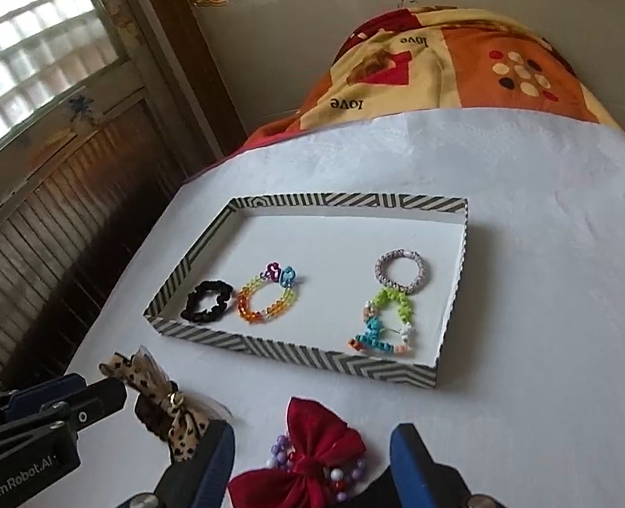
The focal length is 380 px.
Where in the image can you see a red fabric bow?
(307, 479)

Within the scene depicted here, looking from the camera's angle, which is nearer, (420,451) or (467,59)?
(420,451)

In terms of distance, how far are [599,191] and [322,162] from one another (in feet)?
1.308

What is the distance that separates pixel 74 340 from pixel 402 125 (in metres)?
0.636

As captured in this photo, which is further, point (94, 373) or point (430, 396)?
point (94, 373)

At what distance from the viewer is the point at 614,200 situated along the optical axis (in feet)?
1.273

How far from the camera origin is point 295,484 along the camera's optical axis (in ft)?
0.759

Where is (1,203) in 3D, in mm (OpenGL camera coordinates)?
(-468, 108, -436)

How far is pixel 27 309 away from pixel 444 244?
60.8cm

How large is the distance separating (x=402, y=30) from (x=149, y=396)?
2.570 ft

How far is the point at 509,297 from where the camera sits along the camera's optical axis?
1.099 feet

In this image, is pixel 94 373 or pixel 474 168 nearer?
pixel 94 373

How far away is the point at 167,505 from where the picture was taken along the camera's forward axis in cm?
6.7

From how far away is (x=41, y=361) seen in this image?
48.6 cm

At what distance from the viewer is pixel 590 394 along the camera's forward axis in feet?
0.778

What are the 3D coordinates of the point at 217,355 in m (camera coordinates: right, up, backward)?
(-0.099, -0.103, -0.377)

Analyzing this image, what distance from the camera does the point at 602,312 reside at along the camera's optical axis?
0.289m

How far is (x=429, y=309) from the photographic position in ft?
1.144
